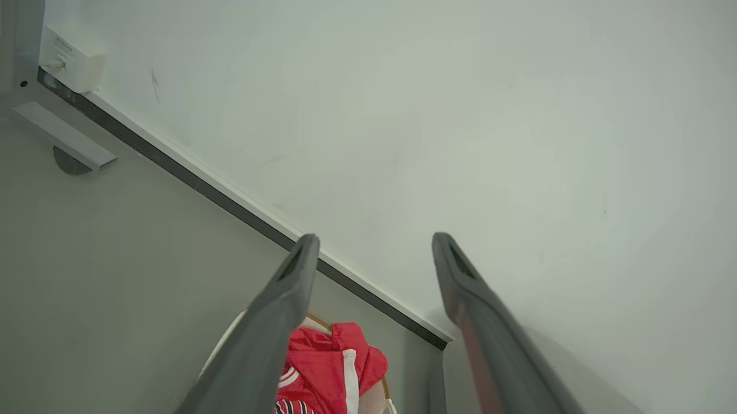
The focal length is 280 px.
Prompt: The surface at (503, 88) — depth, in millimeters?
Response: About 495 millimeters from the camera.

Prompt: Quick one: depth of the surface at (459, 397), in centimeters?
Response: Depth: 61 centimeters.

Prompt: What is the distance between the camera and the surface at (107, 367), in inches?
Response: I'd say 15 inches.

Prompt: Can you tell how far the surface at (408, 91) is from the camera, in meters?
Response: It's about 0.51 meters away.

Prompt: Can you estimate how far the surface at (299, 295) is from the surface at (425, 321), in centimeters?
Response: Roughly 83 centimeters.

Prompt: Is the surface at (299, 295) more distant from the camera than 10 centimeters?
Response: No.

